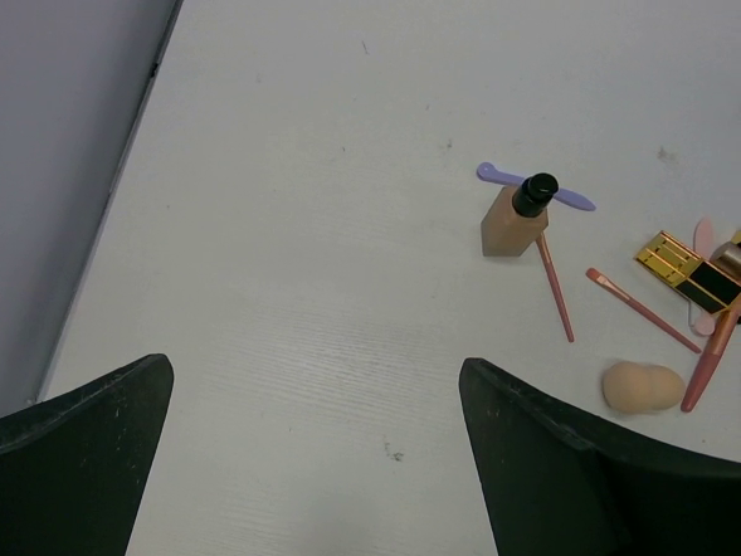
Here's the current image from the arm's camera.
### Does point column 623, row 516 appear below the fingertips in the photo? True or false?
True

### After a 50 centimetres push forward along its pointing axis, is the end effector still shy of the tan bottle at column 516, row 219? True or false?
False

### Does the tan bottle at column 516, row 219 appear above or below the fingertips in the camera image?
Above

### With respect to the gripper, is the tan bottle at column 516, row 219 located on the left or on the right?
right

